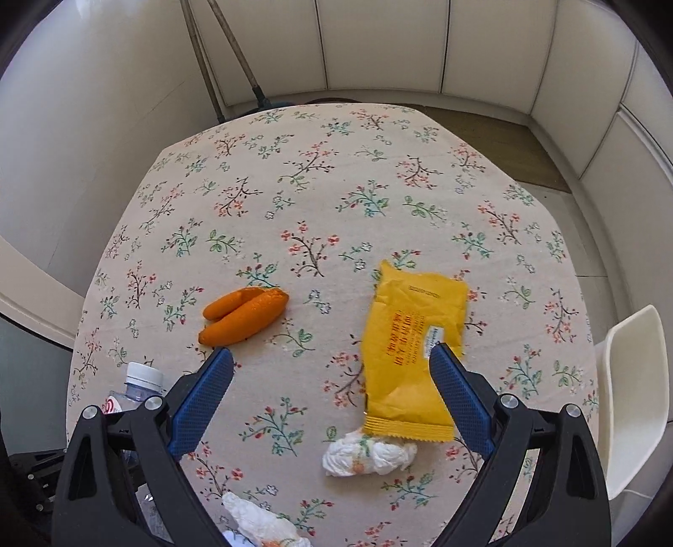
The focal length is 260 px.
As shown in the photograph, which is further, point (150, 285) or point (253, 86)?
point (253, 86)

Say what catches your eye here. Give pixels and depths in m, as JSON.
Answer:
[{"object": "tissue wad", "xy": [368, 457], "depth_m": 0.132}, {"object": "yellow wrapper", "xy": [414, 349], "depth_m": 0.167}, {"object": "tabletop", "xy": [320, 177], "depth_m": 0.262}]

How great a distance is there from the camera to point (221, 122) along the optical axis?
0.669 m

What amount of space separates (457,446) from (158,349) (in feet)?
0.888

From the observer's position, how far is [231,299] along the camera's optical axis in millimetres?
194

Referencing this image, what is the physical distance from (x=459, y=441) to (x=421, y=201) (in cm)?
22.0

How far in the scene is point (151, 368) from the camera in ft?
0.498

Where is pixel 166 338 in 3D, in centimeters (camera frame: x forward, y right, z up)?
(20.5, -15.6, -5.7)

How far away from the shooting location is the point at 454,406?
0.267ft

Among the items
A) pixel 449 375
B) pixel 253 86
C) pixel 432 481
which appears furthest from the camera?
pixel 253 86

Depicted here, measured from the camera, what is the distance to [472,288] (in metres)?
0.198

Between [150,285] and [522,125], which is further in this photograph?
[522,125]

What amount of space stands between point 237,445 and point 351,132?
0.356 m

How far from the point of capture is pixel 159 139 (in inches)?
19.33

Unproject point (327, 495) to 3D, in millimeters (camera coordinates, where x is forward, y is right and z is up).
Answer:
(140, -3, -158)

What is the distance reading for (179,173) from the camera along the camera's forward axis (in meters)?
0.309

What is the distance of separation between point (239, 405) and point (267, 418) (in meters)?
0.025

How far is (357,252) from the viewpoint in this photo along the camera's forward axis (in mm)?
224
